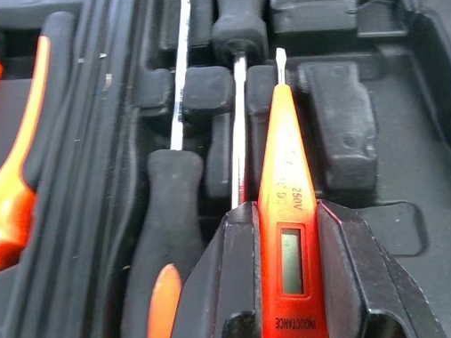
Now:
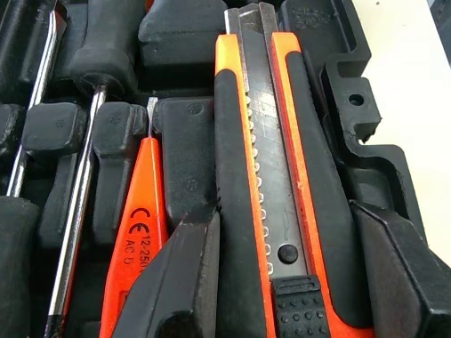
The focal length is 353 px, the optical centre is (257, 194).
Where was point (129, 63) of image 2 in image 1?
[265, 29]
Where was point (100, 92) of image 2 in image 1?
[241, 58]
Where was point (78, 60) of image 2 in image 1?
[222, 28]
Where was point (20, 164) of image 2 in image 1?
[180, 123]
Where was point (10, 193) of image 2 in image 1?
[174, 148]
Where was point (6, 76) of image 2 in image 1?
[152, 45]
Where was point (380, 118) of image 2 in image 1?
out of view
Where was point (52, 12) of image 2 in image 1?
out of view
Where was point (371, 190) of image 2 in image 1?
out of view
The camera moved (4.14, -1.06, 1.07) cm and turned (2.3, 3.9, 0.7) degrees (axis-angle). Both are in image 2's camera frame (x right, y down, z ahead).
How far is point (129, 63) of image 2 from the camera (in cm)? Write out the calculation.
Same point in image 1: (265, 29)
Lens distortion: small
Without the rotation = (265, 29) rotated by (-2.3, -3.9, -0.7) degrees = (239, 46)
Disparity in x = 239 - 129 = 110 px
Pixels from centre = 239 - 257 = -18 px
Depth = (focal length * move right - pixels from centre * move ahead) / disparity = (353 * 4.14 - (-18) * 1.07) / 110 = (1461.42 - (-19.26)) / 110 = 1480.68 / 110 = 13.5 cm
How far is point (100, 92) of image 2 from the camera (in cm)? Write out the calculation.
Same point in image 1: (241, 58)
Lens distortion: small
Without the rotation = (241, 58) rotated by (-2.3, -3.9, -0.7) degrees = (216, 74)
Disparity in x = 216 - 100 = 116 px
Pixels from centre = 216 - 257 = -41 px
Depth = (focal length * move right - pixels from centre * move ahead) / disparity = (353 * 4.14 - (-41) * 1.07) / 116 = (1461.42 - (-43.87)) / 116 = 1505.29 / 116 = 13.0 cm
